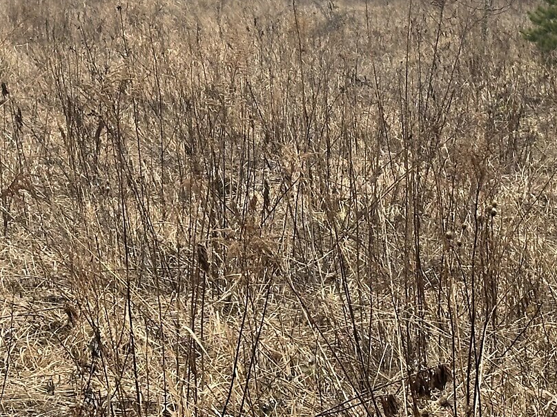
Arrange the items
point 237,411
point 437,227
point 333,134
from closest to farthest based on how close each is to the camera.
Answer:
point 237,411 → point 437,227 → point 333,134

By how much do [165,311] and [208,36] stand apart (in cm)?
599

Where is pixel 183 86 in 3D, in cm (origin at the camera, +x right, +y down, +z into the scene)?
(-68, -87, 504)

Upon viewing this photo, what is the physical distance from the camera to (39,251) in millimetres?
3180

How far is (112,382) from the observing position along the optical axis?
227 cm

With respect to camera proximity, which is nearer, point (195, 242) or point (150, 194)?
point (195, 242)

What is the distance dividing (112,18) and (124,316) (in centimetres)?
894

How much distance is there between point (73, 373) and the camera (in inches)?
87.0

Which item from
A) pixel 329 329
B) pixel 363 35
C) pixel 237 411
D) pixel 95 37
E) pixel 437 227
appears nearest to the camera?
pixel 237 411

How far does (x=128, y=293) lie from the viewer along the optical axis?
193 cm

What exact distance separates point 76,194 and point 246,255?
1.62m

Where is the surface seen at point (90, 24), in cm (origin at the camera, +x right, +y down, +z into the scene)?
(-263, -258, 980)

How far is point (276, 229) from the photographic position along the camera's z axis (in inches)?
131

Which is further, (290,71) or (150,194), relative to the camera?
(290,71)

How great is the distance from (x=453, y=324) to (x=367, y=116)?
3.86 meters

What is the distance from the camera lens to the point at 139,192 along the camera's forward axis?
364 cm

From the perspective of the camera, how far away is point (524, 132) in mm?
5695

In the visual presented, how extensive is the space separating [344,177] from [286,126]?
0.86m

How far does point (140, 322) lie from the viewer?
8.45 ft

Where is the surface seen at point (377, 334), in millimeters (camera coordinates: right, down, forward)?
(346, 436, 2551)

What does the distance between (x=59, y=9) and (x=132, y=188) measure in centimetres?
879

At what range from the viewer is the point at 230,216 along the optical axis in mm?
3290

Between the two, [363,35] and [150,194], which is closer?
[150,194]
